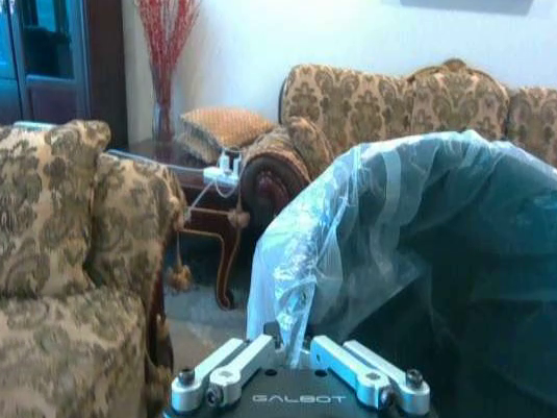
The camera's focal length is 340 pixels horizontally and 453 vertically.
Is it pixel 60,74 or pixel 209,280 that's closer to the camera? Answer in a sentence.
Of pixel 209,280 and pixel 60,74, the one nearer the lens is pixel 209,280.

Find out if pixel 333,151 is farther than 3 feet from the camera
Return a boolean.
true

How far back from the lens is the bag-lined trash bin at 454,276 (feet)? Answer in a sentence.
In camera coordinates, the bag-lined trash bin at 454,276 has a depth of 0.8 feet.

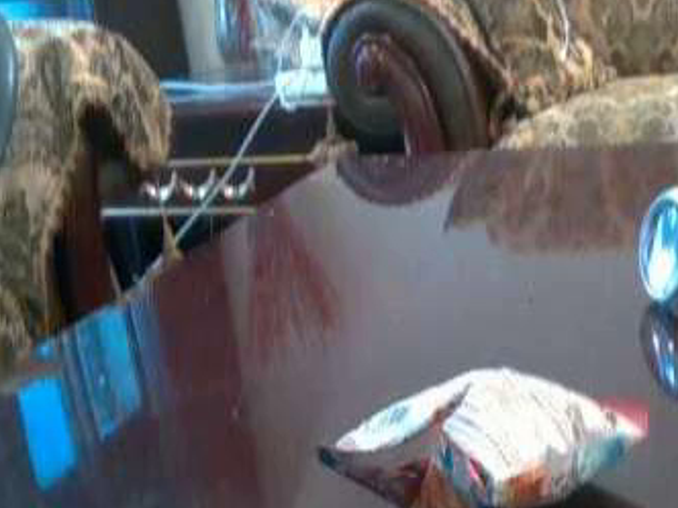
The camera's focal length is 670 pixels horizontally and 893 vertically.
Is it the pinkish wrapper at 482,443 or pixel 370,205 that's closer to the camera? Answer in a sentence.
Of pixel 370,205 and the pinkish wrapper at 482,443, the one nearer the lens is the pinkish wrapper at 482,443.

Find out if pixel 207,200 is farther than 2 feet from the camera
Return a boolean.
true

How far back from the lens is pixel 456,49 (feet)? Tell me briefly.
In camera coordinates, pixel 456,49 has a depth of 4.1 feet.

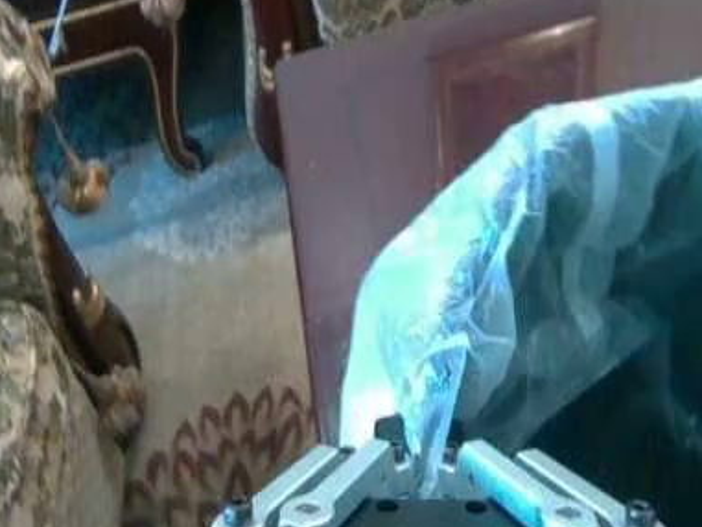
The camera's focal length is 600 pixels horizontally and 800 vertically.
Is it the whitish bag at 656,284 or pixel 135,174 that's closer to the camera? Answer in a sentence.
Of pixel 135,174 and the whitish bag at 656,284, the one nearer the lens is the whitish bag at 656,284.

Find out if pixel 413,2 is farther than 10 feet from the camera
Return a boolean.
false

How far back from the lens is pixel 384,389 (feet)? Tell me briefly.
In camera coordinates, pixel 384,389 has a depth of 0.6 feet.

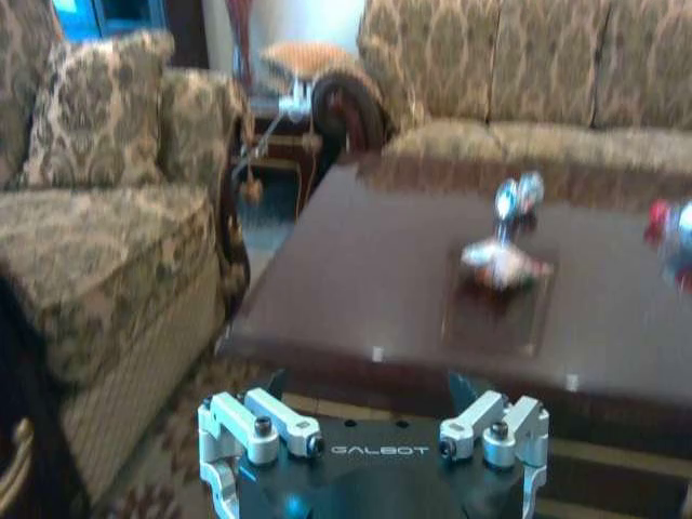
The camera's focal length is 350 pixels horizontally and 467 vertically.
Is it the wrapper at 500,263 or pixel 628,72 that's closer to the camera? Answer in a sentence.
Of pixel 628,72 and the wrapper at 500,263, the one nearer the lens is the wrapper at 500,263.

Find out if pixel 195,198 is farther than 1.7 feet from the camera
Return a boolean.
true

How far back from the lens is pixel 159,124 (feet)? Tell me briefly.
In camera coordinates, pixel 159,124 has a depth of 3.5 feet.

